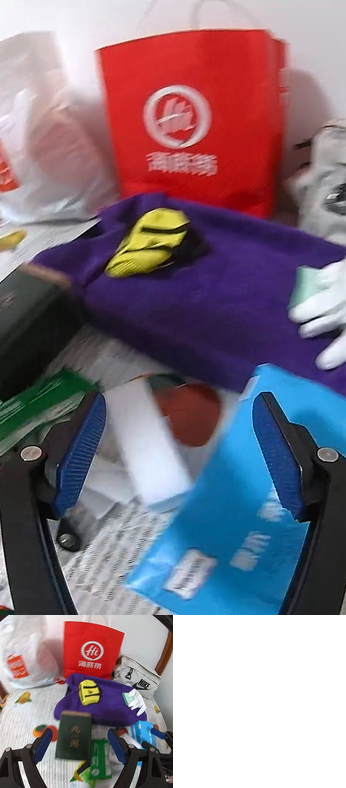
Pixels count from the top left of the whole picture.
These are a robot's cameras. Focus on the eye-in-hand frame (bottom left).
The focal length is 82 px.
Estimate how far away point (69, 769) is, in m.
0.175
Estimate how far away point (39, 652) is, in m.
0.192
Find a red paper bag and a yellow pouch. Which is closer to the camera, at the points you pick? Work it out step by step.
Red paper bag: pixel (92, 651), depth ≈ 25.8 cm
Yellow pouch: pixel (89, 692), depth ≈ 30.7 cm
Comparison: 25.8 < 30.7
Closer: red paper bag
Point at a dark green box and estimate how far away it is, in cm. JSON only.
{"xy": [74, 734], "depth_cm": 17.4}
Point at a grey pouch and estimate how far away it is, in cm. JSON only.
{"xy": [140, 681], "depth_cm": 33.2}
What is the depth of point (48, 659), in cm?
25.2
